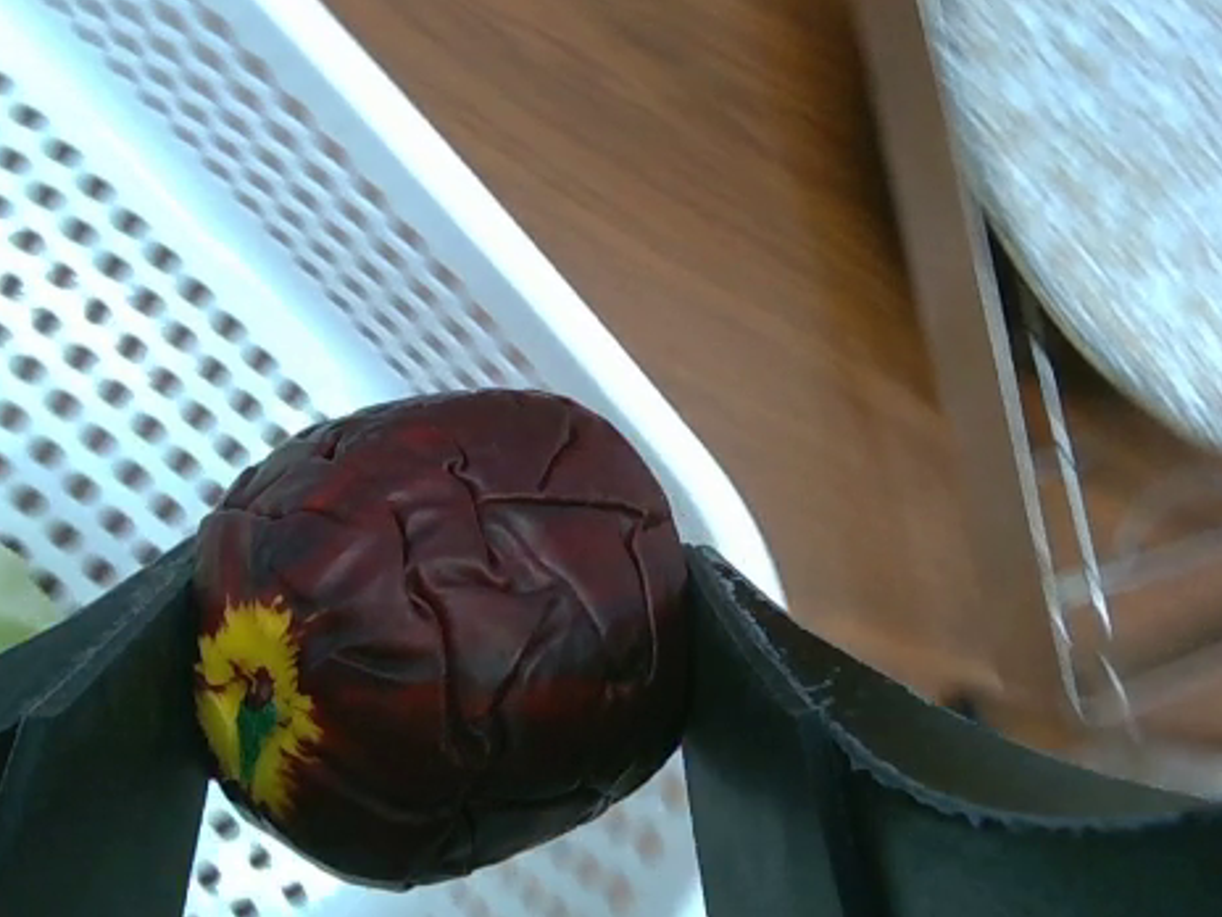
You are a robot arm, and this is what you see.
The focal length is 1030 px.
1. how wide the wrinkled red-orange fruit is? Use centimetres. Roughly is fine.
6 centimeters
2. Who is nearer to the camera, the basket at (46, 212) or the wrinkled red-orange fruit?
the wrinkled red-orange fruit
